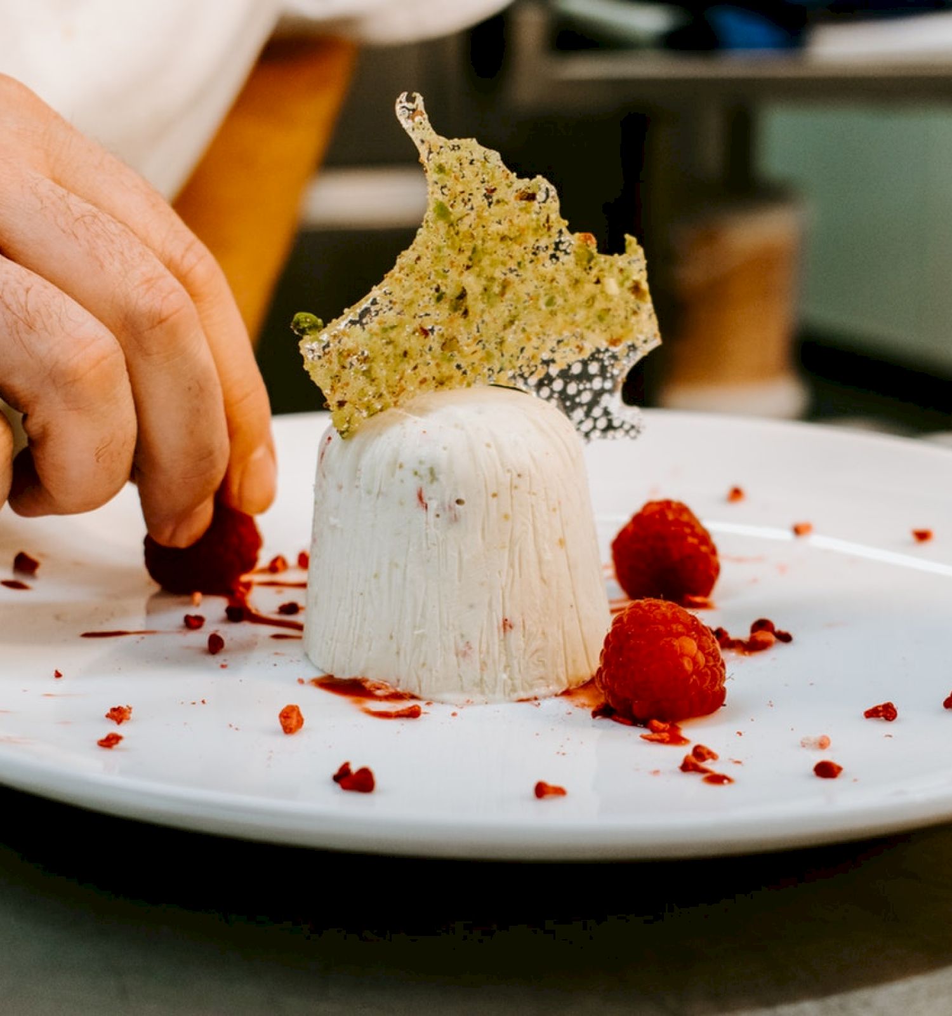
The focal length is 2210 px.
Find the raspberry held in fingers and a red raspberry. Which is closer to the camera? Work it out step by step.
Raspberry held in fingers: at (207, 556), depth ≈ 41.7 cm
Red raspberry: at (661, 663), depth ≈ 35.2 cm
Depths: 35.2 < 41.7
Answer: red raspberry
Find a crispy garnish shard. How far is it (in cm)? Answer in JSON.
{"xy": [488, 300], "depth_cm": 38.6}
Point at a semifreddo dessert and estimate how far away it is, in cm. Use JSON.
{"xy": [469, 448], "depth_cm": 37.8}
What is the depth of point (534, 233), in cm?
38.4
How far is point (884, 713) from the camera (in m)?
0.354
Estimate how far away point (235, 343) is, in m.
0.410
